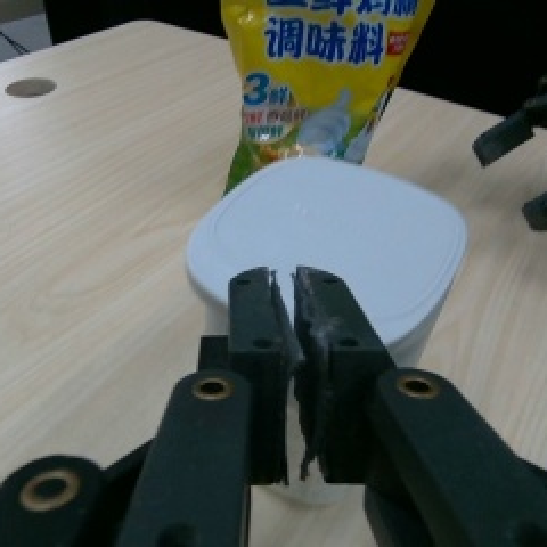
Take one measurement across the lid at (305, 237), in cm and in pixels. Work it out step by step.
Actual size ≈ 7.6 cm
Edges: (207, 214), (455, 273)
Apparent size = √((455 - 207)² + (273 - 214)²) = 255 px
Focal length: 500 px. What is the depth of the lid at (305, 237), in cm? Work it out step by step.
Distance from the camera = focal length · actual size / apparent size = 500 · 7.6 / 255 = 14.9 cm
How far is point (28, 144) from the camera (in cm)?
41.5
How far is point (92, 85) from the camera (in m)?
0.515
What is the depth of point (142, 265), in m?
0.309
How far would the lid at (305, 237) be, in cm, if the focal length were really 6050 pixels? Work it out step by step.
Distance from the camera = focal length · actual size / apparent size = 6050 · 7.6 / 255 = 180.3 cm
